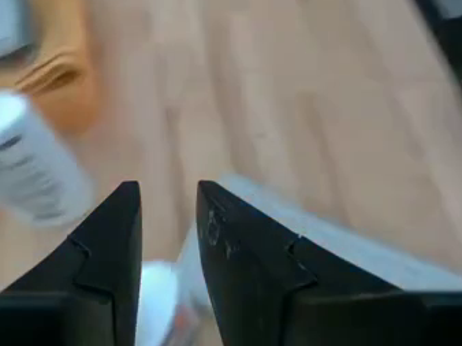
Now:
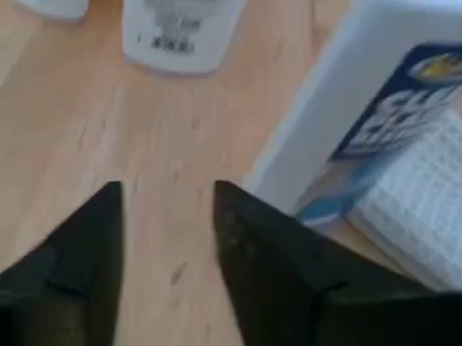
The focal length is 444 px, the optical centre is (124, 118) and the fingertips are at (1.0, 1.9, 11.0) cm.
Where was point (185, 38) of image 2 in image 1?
[52, 211]
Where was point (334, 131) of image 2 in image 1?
out of view
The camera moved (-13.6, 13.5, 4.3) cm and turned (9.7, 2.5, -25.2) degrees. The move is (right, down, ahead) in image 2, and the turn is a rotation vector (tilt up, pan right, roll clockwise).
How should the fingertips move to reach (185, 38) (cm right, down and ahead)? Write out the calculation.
Match in image 1: (52, 211)
Lens distortion: small
Corrected for the turn = (52, 211) rotated by (-9.7, -2.5, 25.2) degrees = (-23, 245)
Disparity in x = -23 - 185 = -208 px
Pixels from centre = -23 - 124 = -147 px
Depth = (focal length * move right - pixels from centre * move ahead) / disparity = (444 * (-13.6) - (-147) * 4.3) / (-208) = (-6038.4 - (-632.1)) / (-208) = -5406.3 / (-208) = 26.0 cm
Right of the camera = (x - centre x) * depth / focal length = (185 - 124) * 26.0 / 444 = 3.6 cm
Down from the camera = (y - centre y) * depth / focal length = (38 - 118) * 26.0 / 444 = -4.7 cm
From the fingertips = (right, down, depth) - fingertips = (3.6, -4.7, 26.0) - (1.0, 1.9, 11.0) = (2.6, -6.6, 15.0) cm
Between the fingers? no
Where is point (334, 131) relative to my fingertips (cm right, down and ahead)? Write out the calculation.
Match in image 1: out of view, so can't triangulate
Depth: about 13.2 cm
Right of the camera = (x - centre x) * depth / focal length = (334 - 124) * 13.2 / 444 = 6.2 cm
Down from the camera = (y - centre y) * depth / focal length = (131 - 118) * 13.2 / 444 = 0.4 cm
From the fingertips = (right, down, depth) - fingertips = (6.2, 0.4, 13.2) - (1.0, 1.9, 11.0) = (5.2, -1.5, 2.2) cm
Between the fingers? no
